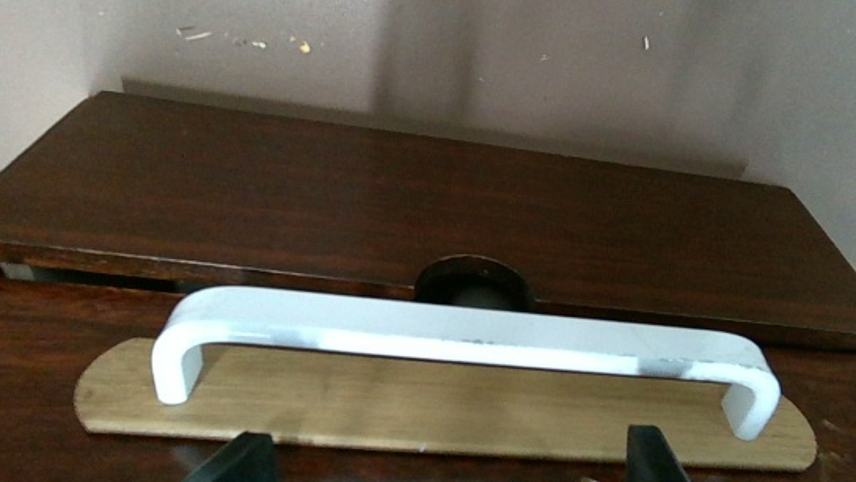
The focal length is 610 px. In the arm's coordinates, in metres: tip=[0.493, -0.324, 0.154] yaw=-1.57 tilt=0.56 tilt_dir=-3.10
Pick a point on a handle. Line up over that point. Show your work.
Handle: pixel (215, 314)
Where the gripper would land: (448, 440)
Gap right in the picture ≈ -0.053 m
Gap up in the picture ≈ 0.042 m
Picture right, in the arm's axes = (cos(yaw), sin(yaw)) = (cos(-1.57), sin(-1.57)) = (0.001, -1.000)
Picture up, in the arm's axes = (-sin(yaw), cos(yaw)) = (1.000, 0.001)
Move = gap right × picture right + gap up × picture up = -0.053 × (0.001, -1.000) + 0.042 × (1.000, 0.001) = (0.042, 0.053) m
Goal = tip + move = (0.493, -0.324) + (0.042, 0.053) = (0.535, -0.271) m
Distance to move = √(0.042² + 0.053²) = 0.068 m
Lined up to begin with (within 0.02 m)? 0.068 ≥ 0.02, so no
